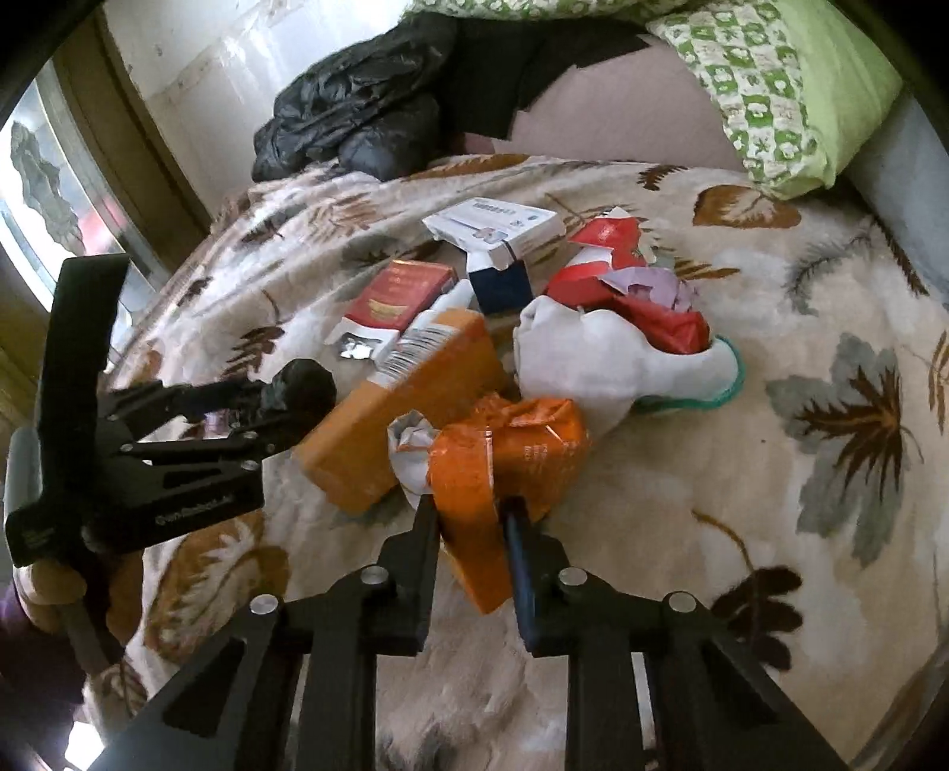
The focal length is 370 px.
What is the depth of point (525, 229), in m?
0.18
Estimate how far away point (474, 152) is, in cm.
42.9
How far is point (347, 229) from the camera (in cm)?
37.9
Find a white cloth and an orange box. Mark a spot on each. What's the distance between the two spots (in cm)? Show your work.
White cloth: pixel (594, 360), depth ~ 12.2 cm
Orange box: pixel (443, 365), depth ~ 15.3 cm
Gap across the image ~ 5.5 cm
Depth gap = 15.3 - 12.2 = 3.1 cm
Straight-line distance = sqrt(gap across the image**2 + depth gap**2) = sqrt(5.5**2 + 3.1**2) = 6.3 cm
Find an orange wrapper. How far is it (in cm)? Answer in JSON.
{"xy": [525, 448], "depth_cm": 11.4}
